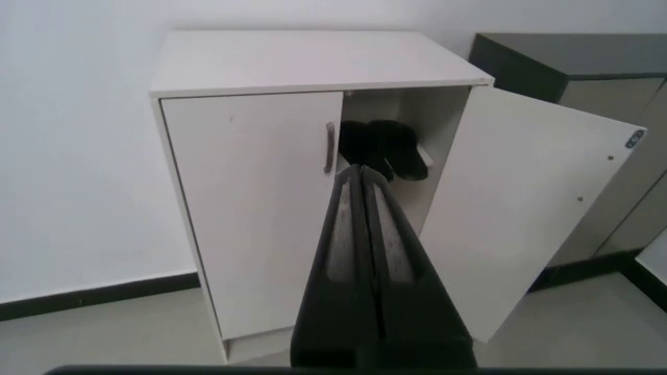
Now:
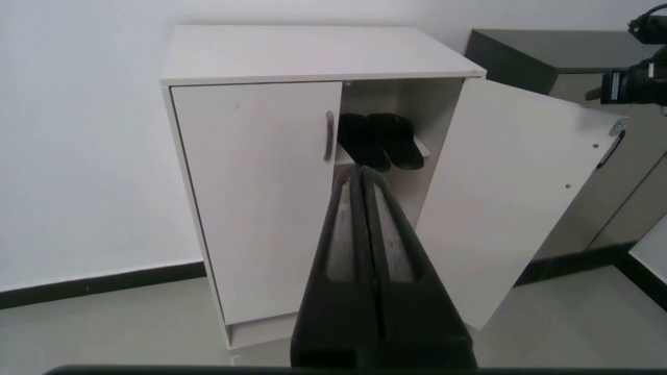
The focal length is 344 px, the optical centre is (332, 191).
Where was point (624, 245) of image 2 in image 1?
[631, 252]
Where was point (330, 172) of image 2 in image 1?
[331, 183]
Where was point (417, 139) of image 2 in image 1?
[420, 147]
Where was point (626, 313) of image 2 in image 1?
[634, 322]
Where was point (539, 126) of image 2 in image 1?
[550, 136]
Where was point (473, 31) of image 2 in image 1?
[478, 35]
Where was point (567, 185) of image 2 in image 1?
[579, 198]
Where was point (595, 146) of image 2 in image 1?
[610, 158]
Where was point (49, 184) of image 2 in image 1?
[38, 196]
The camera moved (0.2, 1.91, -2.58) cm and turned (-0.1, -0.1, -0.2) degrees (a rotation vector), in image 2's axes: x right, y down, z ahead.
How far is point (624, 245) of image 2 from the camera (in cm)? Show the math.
Match in image 1: (631, 252)
Lens distortion: small
Without the rotation = (631, 252) rotated by (0.1, 0.1, 0.2) degrees = (632, 253)
Disparity in x = 632 - 624 = 8 px, too small to triangulate
Estimated depth: about 116.8 cm
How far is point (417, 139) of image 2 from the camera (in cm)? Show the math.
Match in image 1: (420, 147)
Lens distortion: small
Without the rotation = (420, 147) rotated by (0.1, 0.1, 0.2) degrees = (421, 147)
Disparity in y = 147 - 139 = 8 px, too small to triangulate
Estimated depth: about 70.3 cm
